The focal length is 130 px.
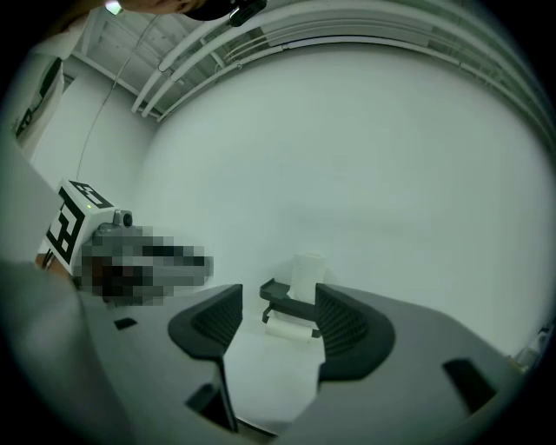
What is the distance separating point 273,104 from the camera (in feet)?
1.555

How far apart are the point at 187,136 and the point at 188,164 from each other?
0.323 m

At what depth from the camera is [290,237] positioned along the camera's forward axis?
1.163 ft

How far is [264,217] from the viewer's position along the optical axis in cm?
39.1

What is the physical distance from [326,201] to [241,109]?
2.099 ft

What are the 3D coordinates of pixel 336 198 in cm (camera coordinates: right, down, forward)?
(15.4, -6.0, 32.9)

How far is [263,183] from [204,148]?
459mm

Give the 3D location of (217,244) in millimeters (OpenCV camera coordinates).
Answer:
(-215, 83, 434)

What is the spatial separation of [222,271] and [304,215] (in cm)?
32.3

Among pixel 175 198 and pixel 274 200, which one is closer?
pixel 274 200

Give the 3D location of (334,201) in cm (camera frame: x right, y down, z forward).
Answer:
(14.6, -5.3, 33.0)

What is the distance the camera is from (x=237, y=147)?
48.8cm

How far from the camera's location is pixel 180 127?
0.821 m

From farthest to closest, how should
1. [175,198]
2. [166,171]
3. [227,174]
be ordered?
1. [166,171]
2. [175,198]
3. [227,174]

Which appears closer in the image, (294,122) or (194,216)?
(294,122)

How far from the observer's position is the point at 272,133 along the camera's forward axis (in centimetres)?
44.0

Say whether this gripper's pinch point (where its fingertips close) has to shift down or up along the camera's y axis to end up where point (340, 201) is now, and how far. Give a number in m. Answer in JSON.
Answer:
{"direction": "up", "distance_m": 0.106}

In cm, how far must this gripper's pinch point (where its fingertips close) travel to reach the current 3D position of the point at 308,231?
25.1

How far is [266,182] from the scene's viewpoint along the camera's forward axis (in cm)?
41.0

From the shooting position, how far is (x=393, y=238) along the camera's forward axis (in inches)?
10.33

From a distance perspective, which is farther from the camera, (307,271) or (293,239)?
(293,239)

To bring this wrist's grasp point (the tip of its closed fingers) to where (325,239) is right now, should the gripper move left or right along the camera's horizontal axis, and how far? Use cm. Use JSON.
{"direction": "right", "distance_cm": 12.6}

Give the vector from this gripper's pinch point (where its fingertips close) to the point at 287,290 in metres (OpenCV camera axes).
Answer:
(0.027, 0.110, 0.179)

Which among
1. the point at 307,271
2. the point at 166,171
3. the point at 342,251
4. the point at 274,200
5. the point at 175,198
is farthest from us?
the point at 166,171

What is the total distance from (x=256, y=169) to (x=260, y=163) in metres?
0.025

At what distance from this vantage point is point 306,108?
41.2cm

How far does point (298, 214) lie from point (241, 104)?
687 mm
